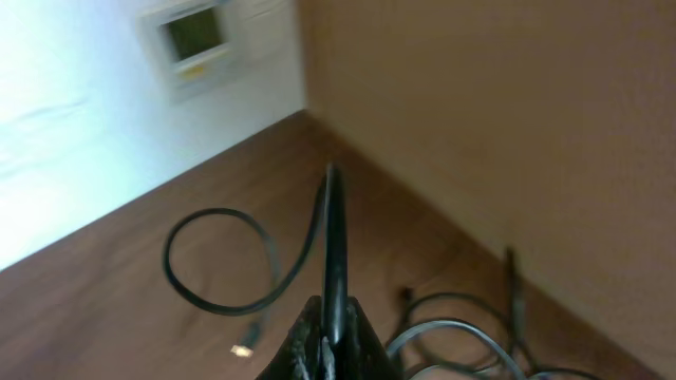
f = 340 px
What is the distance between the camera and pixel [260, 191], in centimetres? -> approx. 57.0cm
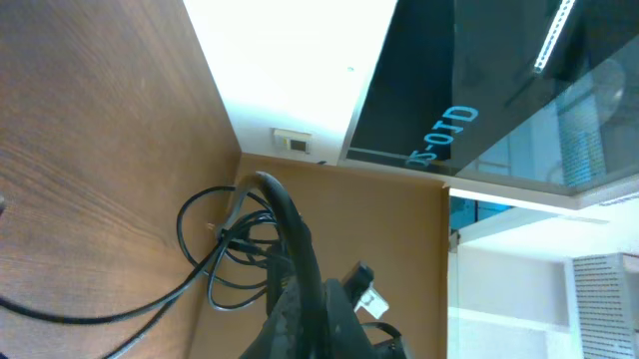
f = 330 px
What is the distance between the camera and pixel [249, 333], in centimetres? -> approx. 103.1cm
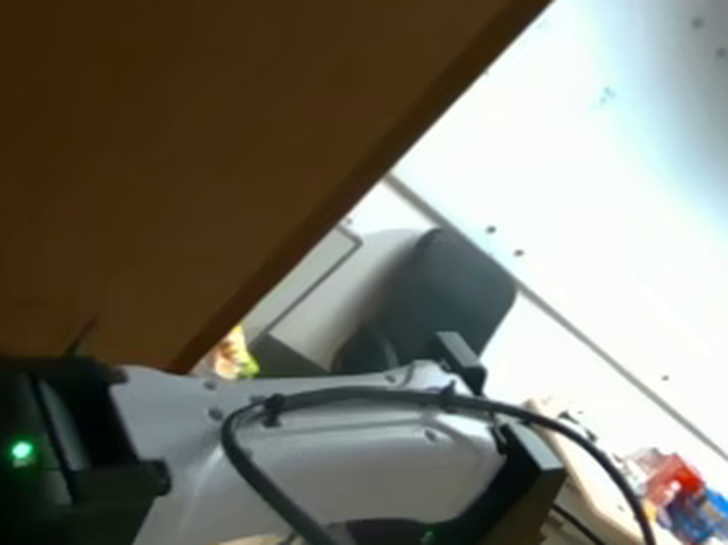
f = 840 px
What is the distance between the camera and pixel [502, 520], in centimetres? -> approx. 39.0cm
